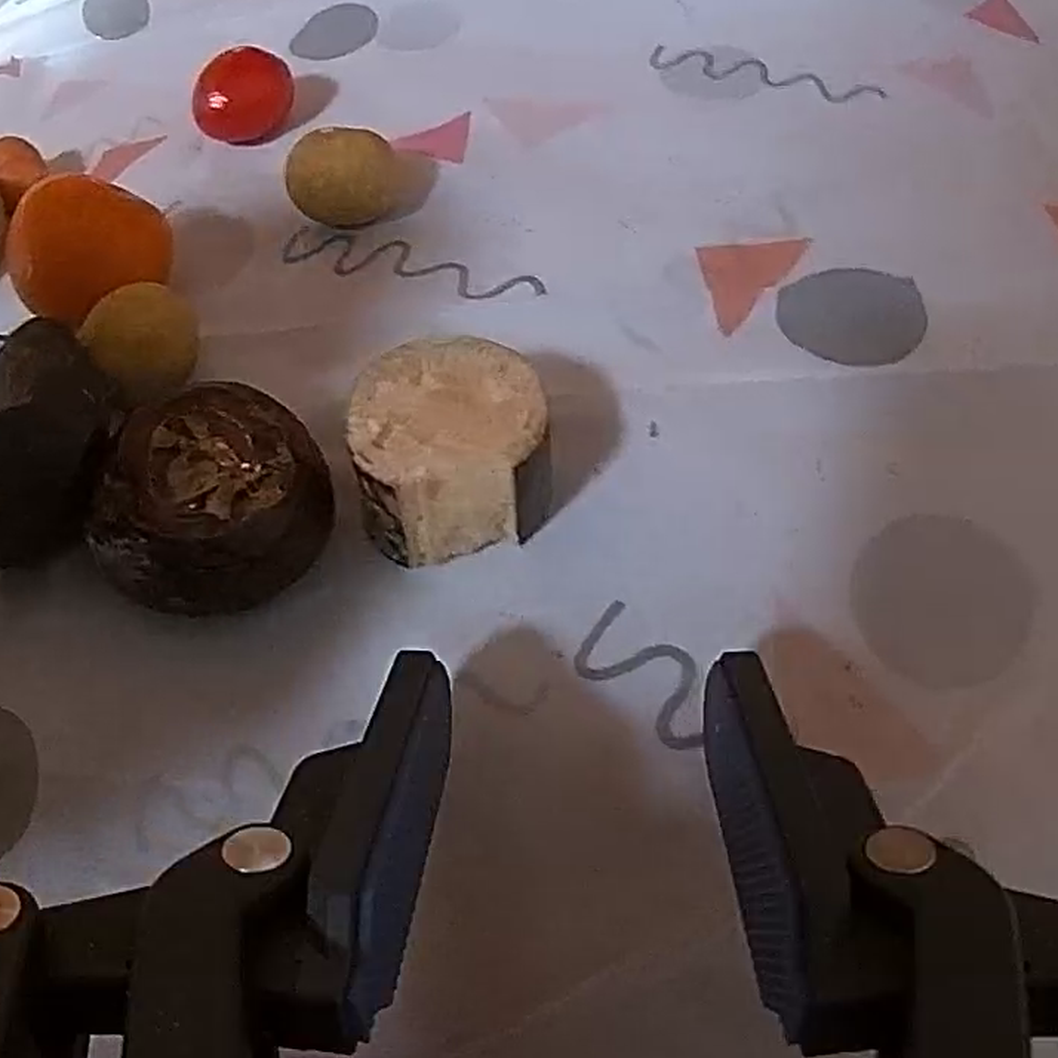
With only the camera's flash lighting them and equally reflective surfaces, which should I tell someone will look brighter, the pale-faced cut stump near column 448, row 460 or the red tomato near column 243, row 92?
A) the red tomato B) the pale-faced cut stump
B) the pale-faced cut stump
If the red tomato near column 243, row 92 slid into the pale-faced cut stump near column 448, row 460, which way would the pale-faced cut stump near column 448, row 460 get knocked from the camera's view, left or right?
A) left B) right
B) right
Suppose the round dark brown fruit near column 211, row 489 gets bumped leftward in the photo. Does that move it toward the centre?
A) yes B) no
B) no
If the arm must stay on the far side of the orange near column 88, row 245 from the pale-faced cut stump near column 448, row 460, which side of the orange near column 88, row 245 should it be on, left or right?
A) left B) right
A) left
